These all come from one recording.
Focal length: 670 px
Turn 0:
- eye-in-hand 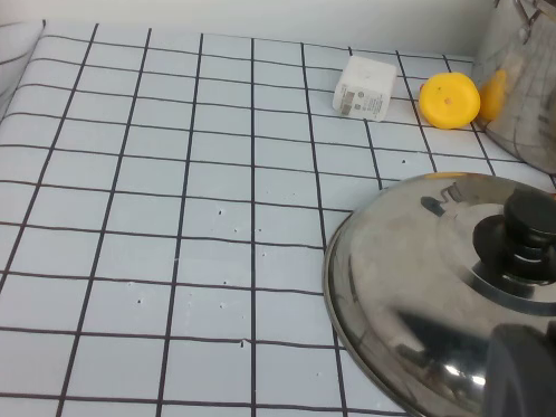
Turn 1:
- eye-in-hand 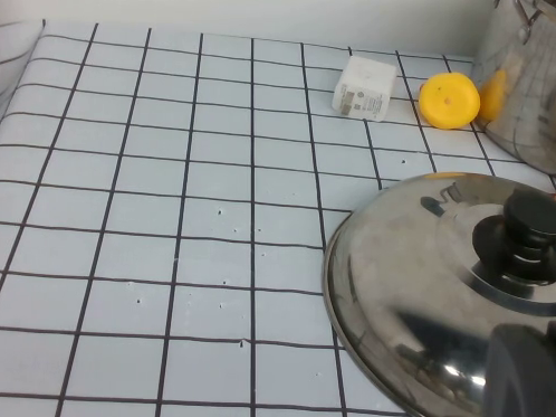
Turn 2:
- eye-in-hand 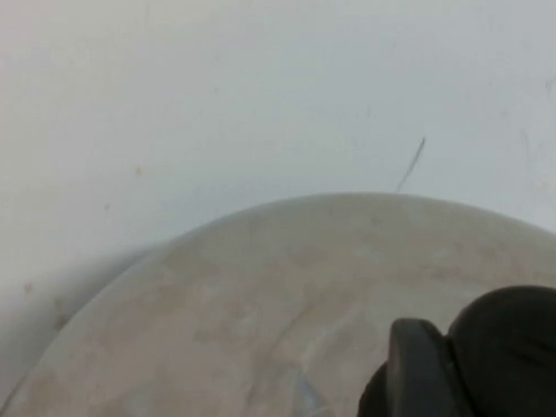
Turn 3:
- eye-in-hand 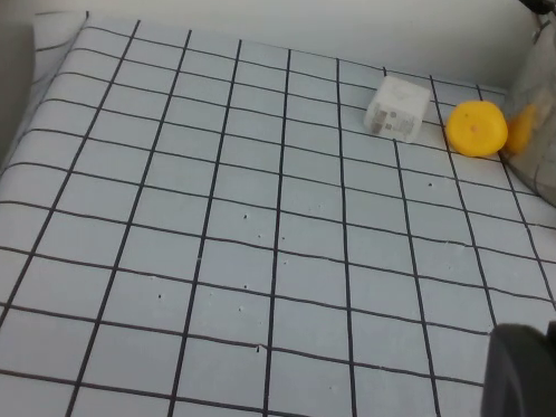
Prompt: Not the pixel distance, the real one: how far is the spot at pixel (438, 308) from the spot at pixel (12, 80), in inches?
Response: 18.8

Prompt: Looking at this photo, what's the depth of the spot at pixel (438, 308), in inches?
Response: 16.6

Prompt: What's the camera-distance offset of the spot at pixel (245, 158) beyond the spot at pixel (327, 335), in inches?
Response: 4.4

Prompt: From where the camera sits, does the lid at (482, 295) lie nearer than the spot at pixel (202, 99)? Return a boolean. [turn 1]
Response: True

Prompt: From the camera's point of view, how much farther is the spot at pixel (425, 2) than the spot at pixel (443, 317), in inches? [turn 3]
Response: 8.5

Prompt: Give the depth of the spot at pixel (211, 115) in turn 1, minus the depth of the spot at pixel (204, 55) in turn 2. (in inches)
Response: 12.7

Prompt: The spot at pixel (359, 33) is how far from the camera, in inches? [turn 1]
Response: 25.9

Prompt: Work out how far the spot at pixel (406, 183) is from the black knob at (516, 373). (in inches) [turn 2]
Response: 7.2

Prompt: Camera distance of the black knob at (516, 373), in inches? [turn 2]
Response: 3.7

